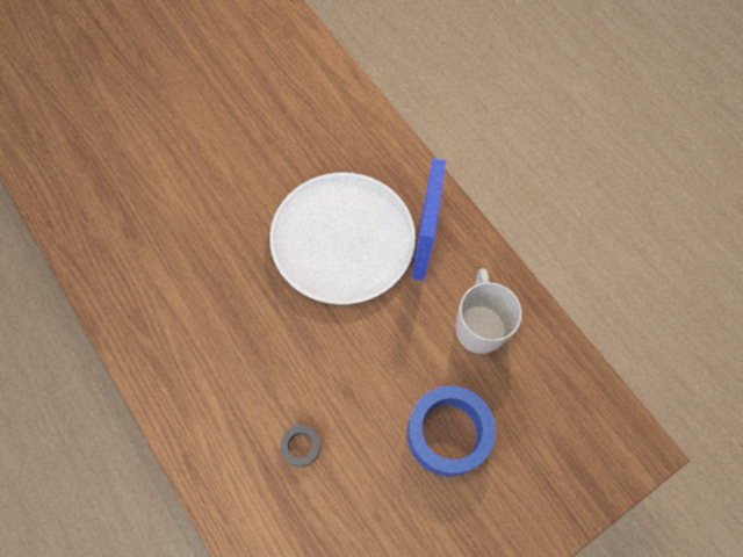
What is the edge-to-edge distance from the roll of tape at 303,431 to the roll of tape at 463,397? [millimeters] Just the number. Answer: 113
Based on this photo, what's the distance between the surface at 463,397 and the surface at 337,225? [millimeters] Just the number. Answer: 313
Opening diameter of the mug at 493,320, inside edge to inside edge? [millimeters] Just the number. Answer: 76
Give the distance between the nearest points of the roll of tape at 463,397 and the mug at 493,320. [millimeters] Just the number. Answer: 60
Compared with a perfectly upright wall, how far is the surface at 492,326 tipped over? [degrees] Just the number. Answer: 90
